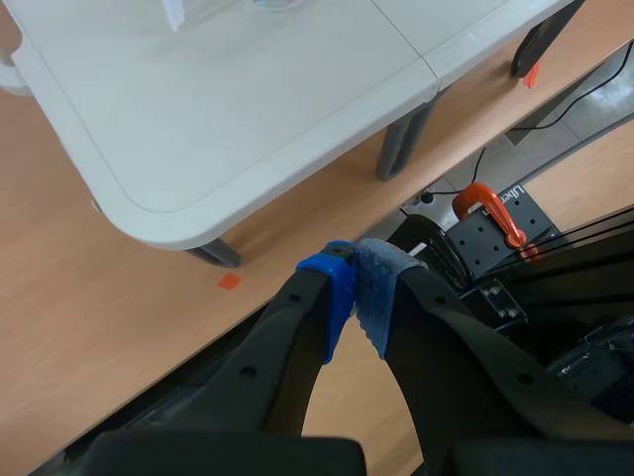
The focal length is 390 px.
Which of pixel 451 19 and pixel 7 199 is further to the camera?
pixel 7 199

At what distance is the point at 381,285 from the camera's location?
11.2 centimetres

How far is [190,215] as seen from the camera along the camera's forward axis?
11.37 inches

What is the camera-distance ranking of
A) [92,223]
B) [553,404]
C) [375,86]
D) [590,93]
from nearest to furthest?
[553,404] → [375,86] → [92,223] → [590,93]

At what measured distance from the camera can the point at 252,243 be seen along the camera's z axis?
50.6 cm

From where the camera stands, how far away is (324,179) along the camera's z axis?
51.8 cm

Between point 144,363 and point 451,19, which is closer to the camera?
point 451,19

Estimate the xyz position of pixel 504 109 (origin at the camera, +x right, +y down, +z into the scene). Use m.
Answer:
(0.257, -0.189, 0.538)

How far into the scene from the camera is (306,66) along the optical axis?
1.014 ft

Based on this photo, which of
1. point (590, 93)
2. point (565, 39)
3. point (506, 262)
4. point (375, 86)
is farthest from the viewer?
point (590, 93)

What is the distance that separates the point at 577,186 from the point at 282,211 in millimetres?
384

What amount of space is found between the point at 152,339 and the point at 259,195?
29.8cm

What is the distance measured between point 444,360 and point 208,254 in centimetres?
35.1

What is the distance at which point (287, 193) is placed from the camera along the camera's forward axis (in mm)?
515

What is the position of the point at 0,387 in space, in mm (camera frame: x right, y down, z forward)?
(-397, 176, 479)

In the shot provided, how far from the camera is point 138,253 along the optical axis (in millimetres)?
506

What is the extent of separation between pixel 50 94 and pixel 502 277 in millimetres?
458

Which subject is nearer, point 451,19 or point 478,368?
point 478,368

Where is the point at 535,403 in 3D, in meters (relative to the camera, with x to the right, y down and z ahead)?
(0.034, 0.025, 0.061)

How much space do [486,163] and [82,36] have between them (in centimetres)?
118.3

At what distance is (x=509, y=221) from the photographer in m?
0.475

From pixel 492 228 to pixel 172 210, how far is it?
379 millimetres

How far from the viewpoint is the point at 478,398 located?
2.75 inches
